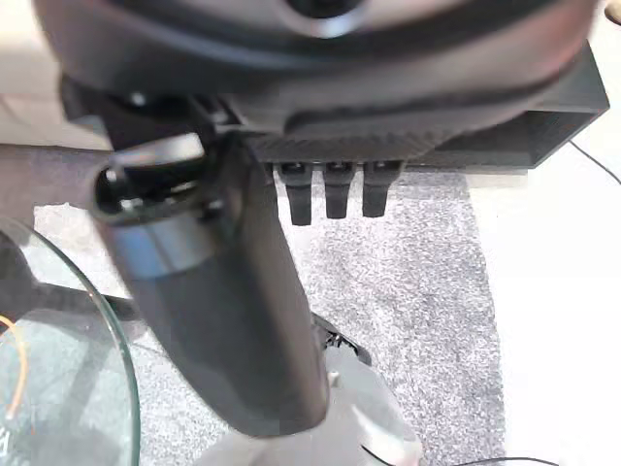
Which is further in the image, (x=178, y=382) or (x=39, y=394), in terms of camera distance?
(x=178, y=382)

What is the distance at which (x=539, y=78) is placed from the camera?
0.049m

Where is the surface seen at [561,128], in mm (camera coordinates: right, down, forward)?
(480, -212, 549)

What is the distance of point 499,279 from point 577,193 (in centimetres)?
27.8

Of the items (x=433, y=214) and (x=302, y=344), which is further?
(x=433, y=214)

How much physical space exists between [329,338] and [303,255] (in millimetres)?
182

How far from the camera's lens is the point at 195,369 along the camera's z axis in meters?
0.057

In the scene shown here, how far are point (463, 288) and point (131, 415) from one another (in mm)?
587

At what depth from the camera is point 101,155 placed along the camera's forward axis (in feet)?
2.344

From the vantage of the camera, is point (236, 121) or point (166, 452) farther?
point (166, 452)

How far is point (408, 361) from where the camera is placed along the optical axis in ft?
1.850

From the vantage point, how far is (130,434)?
23.3 cm

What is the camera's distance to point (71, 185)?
698mm

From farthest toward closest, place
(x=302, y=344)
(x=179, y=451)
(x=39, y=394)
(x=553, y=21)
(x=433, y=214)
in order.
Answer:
(x=433, y=214), (x=179, y=451), (x=39, y=394), (x=302, y=344), (x=553, y=21)

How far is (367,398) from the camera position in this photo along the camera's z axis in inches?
9.78

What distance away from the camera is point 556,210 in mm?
634

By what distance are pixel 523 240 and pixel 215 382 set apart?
736 mm

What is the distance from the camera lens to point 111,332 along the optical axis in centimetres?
25.7

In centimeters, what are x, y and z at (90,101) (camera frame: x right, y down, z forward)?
(-3.6, -2.3, 4.8)

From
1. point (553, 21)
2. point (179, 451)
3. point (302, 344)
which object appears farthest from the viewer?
point (179, 451)

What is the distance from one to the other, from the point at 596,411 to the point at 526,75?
771mm

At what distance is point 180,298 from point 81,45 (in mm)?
40

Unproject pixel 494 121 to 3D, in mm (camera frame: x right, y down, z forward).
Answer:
(37, -23, 57)
